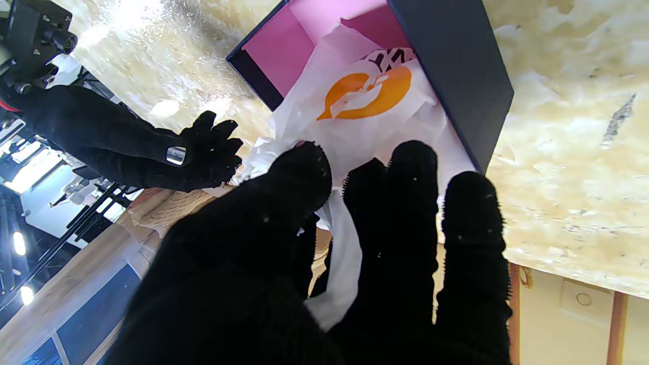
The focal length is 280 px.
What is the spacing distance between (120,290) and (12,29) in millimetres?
674

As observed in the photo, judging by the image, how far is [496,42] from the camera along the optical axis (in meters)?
0.16

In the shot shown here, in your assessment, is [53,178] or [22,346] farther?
[53,178]

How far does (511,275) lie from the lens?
14.64 inches

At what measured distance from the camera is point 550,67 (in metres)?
0.16

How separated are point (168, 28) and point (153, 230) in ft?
2.23

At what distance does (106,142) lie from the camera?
221 mm

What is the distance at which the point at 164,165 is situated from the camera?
24.6 cm

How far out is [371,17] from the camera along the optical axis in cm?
19.0

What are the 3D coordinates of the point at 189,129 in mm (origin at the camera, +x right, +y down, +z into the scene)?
(-145, -64, 302)

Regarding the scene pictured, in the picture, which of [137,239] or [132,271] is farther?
[137,239]

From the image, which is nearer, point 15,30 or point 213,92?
point 15,30

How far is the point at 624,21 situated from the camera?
128 millimetres

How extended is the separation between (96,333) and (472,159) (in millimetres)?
810

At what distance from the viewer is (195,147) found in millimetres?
287

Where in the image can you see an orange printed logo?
(366, 95)

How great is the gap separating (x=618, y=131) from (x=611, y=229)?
0.11 m

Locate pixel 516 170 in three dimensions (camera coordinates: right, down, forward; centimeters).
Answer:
(16.3, -1.4, 23.1)
